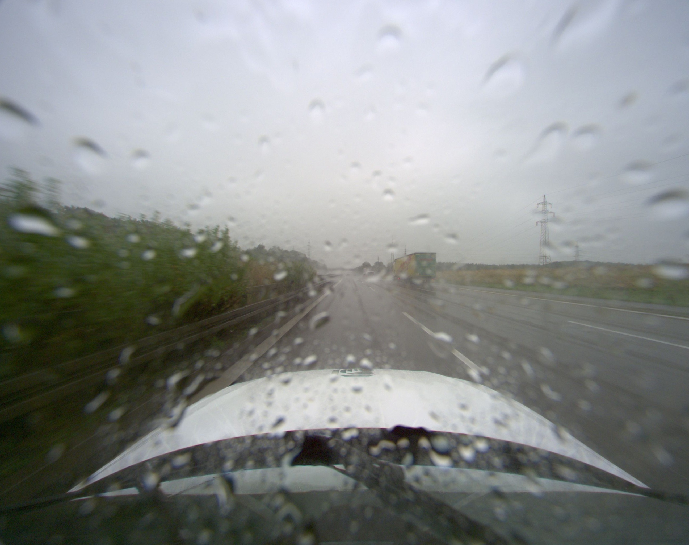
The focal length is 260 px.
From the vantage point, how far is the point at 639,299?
508 inches

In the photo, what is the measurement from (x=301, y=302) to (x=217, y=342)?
7627 millimetres

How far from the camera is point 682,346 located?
503cm

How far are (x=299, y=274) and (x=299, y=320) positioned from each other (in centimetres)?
398

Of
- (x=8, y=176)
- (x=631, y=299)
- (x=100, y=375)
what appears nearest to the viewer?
(x=8, y=176)

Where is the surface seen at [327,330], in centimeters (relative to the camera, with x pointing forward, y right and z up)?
(672, -56, -154)

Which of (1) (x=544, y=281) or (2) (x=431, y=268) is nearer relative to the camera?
(1) (x=544, y=281)

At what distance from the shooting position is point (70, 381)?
2.32 meters

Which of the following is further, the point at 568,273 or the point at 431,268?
the point at 431,268

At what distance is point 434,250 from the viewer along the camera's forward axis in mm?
29427

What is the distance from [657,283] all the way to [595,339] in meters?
16.0

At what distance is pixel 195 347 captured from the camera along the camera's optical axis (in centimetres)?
459

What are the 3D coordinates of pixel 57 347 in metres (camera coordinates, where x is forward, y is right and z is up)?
(2.33, -2.64, -0.68)

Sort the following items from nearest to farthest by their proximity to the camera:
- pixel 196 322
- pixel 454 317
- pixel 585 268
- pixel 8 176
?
1. pixel 8 176
2. pixel 196 322
3. pixel 454 317
4. pixel 585 268

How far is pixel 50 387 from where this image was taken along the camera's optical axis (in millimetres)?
2136

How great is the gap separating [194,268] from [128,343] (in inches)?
47.7

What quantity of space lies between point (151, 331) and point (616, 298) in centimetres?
1984

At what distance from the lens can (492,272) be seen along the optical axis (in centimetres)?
3447

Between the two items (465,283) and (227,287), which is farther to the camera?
(465,283)

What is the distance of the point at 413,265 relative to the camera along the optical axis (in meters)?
29.7

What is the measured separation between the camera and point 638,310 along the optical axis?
9.66 meters

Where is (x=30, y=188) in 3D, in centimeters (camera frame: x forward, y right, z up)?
(181, -225, 58)

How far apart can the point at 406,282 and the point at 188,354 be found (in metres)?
27.1
